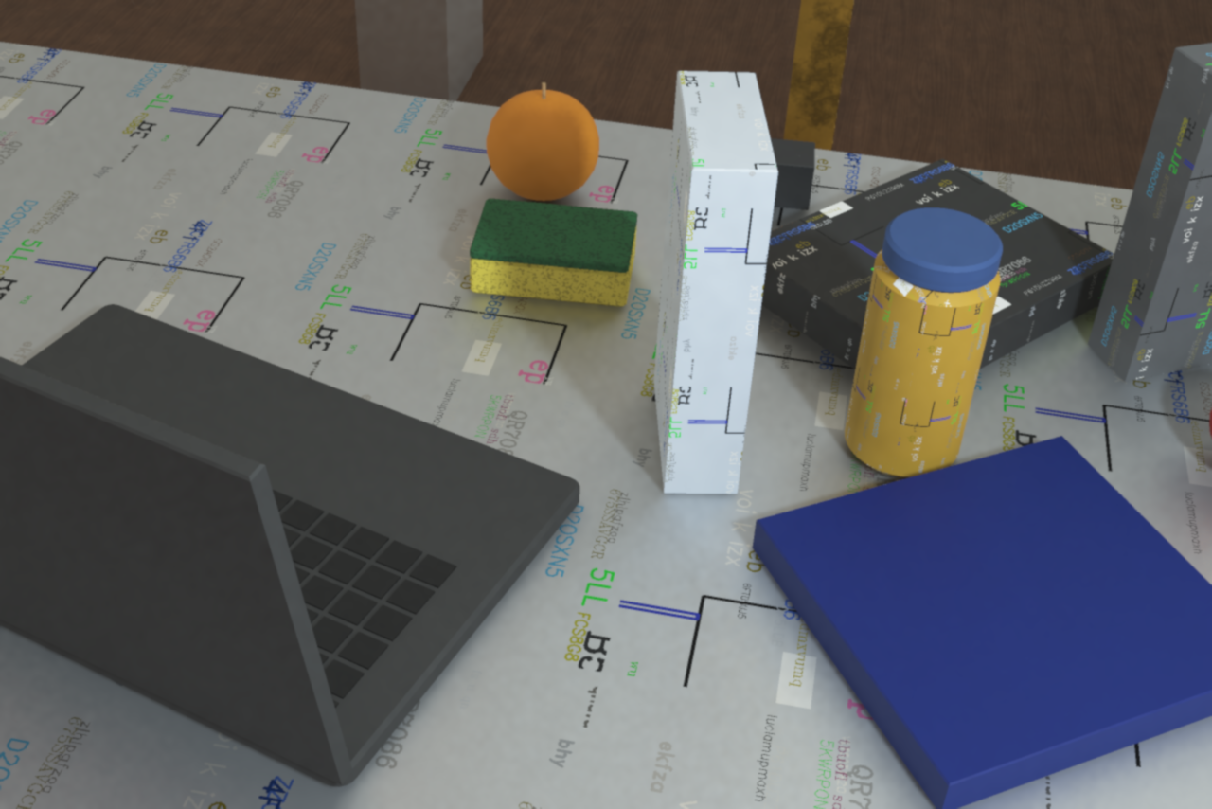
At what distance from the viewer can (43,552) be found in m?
0.614

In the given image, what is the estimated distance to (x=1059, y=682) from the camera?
671 millimetres

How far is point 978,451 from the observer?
32.45 inches

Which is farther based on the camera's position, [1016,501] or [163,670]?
[1016,501]

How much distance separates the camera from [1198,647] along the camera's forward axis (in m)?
0.691

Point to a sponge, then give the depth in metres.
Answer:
(554, 252), 0.902 metres

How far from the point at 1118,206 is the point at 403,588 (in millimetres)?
586

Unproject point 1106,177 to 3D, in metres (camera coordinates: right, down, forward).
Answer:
(0.923, -0.418, 2.826)

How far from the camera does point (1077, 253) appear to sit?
0.926m

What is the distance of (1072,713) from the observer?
2.158ft

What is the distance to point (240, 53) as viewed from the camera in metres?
3.072

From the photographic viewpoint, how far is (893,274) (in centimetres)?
74.1

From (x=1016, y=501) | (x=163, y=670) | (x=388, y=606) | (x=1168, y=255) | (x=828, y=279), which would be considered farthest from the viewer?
(x=828, y=279)

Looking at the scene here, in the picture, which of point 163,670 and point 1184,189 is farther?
point 1184,189

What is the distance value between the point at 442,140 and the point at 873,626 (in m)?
0.521

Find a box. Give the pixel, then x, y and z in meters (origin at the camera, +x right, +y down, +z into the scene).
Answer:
(712, 278), at (0.049, -0.058, 0.704)

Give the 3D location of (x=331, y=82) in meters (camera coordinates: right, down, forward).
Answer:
(-0.535, -0.628, 2.991)

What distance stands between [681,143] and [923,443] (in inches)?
7.94

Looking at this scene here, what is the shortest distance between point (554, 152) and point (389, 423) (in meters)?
0.244
